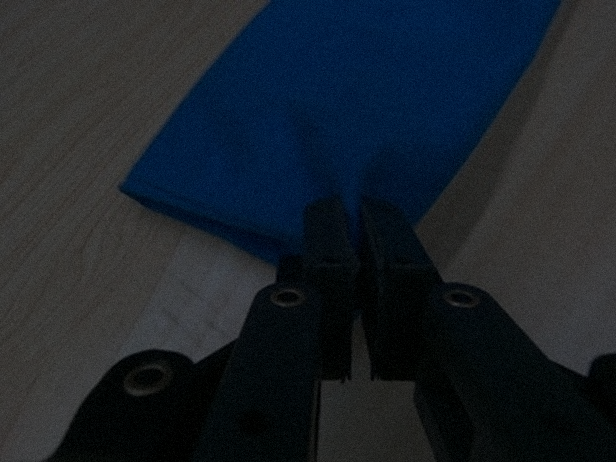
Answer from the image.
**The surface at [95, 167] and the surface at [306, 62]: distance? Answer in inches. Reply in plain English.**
Around 4.0 in.

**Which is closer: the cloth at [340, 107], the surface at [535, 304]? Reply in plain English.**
Going with the surface at [535, 304].

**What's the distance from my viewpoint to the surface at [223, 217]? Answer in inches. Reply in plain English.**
I'd say 5.8 in.

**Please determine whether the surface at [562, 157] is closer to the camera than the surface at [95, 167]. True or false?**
true

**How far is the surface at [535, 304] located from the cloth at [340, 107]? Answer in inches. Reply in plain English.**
Around 3.9 in.

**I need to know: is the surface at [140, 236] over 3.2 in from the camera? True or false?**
true

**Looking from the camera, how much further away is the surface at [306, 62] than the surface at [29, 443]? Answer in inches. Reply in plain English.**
The surface at [306, 62] is farther by 2.0 in.

